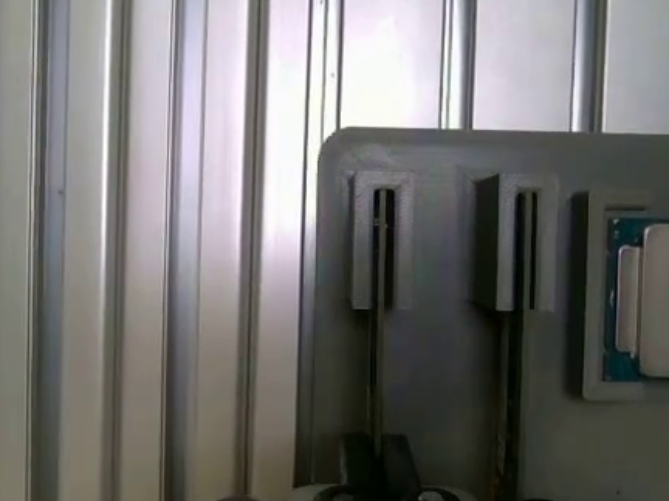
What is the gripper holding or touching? Nothing that can be clearly seen
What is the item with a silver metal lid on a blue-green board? A computer processor (CPU)
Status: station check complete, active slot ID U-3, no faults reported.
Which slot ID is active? The active slot ID is U-3.
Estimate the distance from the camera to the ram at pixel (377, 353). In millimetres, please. 173 millimetres or so.
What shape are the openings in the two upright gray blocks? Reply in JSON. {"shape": "narrow vertical slot"}
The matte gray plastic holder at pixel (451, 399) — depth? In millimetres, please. 176 millimetres or so.
